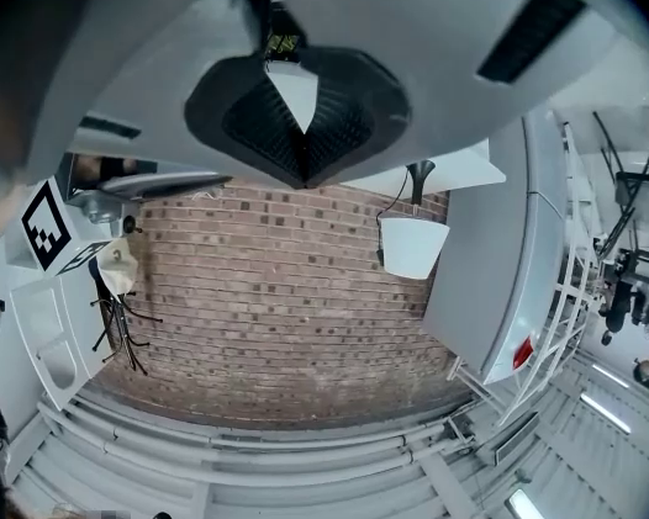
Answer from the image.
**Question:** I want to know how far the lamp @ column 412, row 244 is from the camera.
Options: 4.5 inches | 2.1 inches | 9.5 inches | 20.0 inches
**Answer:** 20.0 inches

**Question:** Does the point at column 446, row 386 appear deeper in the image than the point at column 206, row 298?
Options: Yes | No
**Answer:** Yes

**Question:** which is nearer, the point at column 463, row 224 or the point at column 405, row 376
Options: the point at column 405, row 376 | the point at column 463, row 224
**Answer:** the point at column 463, row 224

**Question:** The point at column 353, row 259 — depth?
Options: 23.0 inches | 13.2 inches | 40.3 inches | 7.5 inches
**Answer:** 40.3 inches

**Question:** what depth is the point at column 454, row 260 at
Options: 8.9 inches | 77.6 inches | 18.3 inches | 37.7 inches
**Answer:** 37.7 inches

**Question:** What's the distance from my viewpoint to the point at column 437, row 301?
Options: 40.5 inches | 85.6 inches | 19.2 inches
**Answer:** 40.5 inches

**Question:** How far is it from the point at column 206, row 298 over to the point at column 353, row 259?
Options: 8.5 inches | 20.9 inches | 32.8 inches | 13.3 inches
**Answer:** 32.8 inches

